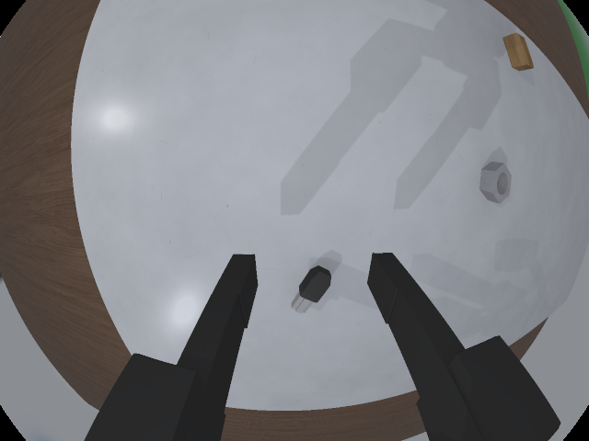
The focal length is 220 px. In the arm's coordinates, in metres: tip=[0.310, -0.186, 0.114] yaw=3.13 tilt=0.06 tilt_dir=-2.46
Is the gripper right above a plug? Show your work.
Plug: at (312, 288)
Going straight down, the gripper lands at: (307, 245)
Error right in the picture ≈ 0.002 m
Error up in the picture ≈ -0.028 m
Picture right, in the arm's axes = (cos(yaw), sin(yaw)) = (cos(3.13), sin(3.13)) = (-1.000, 0.012)
Picture up, in the arm's axes = (-sin(yaw), cos(yaw)) = (-0.012, -1.000)
Move = error right · picture right + error up · picture up = 0.002 · (-1.000, 0.012) + (-0.028) · (-0.012, -1.000) = (-0.002, 0.028) m
Goal = tip + move = (0.310, -0.186) + (-0.002, 0.028) = (0.308, -0.158) m
Length of the move = √((-0.002)² + 0.028²) = 0.028 m
Lined up (within 0.02 m)? 0.028 ≥ 0.02, so no
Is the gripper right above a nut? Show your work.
Nut: at (490, 182)
Going straight down, the gripper lands at: (307, 245)
Error right in the picture ≈ 0.158 m
Error up in the picture ≈ 0.054 m
Picture right, in the arm's axes = (cos(yaw), sin(yaw)) = (cos(3.13), sin(3.13)) = (-1.000, 0.012)
Picture up, in the arm's axes = (-sin(yaw), cos(yaw)) = (-0.012, -1.000)
Move = error right · picture right + error up · picture up = 0.158 · (-1.000, 0.012) + 0.054 · (-0.012, -1.000) = (-0.159, -0.052) m
Goal = tip + move = (0.310, -0.186) + (-0.159, -0.052) = (0.151, -0.238) m
Length of the move = √((-0.159)² + (-0.052)²) = 0.167 m
Lined up (within 0.02 m)? 0.167 ≥ 0.02, so no
